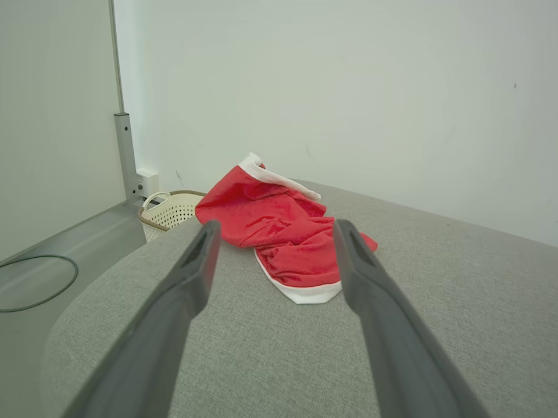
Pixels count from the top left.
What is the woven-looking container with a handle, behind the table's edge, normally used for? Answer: It is normally used for holding or carrying things.
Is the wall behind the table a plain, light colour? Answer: Yes, it's plain and whitish.
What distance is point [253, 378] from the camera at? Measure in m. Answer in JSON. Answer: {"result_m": 0.209}
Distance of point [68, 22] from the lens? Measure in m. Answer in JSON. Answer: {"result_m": 0.604}
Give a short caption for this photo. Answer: Crumpled red and white cloth on a grey table
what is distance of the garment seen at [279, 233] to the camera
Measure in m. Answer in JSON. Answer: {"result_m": 0.299}
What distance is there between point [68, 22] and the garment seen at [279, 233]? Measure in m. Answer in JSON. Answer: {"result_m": 0.730}
